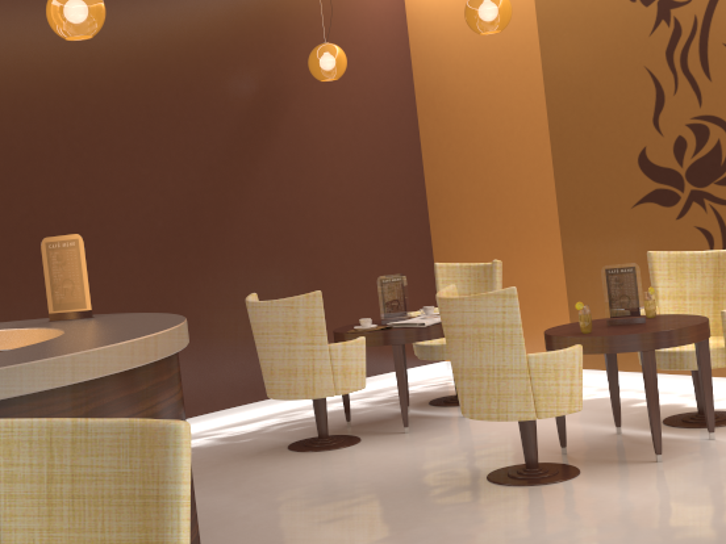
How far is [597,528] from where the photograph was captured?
5090mm

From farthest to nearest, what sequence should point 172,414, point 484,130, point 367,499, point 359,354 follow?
point 484,130 > point 359,354 > point 367,499 > point 172,414

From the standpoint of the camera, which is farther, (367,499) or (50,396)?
(367,499)

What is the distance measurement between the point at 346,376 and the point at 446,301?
1505 millimetres

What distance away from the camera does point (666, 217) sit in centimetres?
816

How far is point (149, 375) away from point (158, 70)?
466 cm

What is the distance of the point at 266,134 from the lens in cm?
916

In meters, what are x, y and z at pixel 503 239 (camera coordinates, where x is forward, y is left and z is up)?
(9.47, -1.12, 0.26)

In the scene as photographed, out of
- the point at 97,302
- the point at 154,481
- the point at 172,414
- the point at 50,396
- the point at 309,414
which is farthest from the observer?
the point at 309,414

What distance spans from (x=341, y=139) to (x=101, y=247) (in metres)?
2.47

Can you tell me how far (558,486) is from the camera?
5.88 meters

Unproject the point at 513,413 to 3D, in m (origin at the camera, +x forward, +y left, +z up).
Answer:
(5.84, -0.74, -0.70)

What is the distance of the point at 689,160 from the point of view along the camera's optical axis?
7948 millimetres

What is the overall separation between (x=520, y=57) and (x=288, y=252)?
2357mm

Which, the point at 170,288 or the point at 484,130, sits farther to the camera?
the point at 484,130

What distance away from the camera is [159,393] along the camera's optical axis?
14.4ft

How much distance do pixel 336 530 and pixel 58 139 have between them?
12.1 ft

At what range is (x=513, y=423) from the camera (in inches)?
300

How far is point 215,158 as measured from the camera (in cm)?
883

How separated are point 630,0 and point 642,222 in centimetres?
154

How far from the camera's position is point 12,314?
741 cm

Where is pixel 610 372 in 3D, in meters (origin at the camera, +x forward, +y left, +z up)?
(6.95, -1.44, -0.59)

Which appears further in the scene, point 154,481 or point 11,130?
point 11,130
